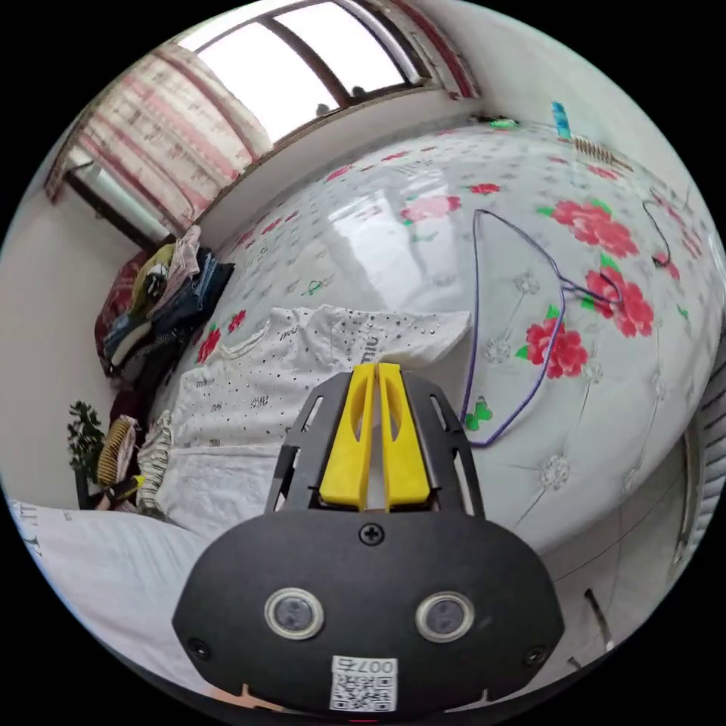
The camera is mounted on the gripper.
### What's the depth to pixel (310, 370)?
Around 35.7 centimetres.

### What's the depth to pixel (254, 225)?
Around 148.0 centimetres.

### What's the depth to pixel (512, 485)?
Around 18.6 centimetres.

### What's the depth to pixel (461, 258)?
Around 35.5 centimetres.

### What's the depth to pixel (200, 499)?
Around 37.7 centimetres.

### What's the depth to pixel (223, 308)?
Around 83.5 centimetres.

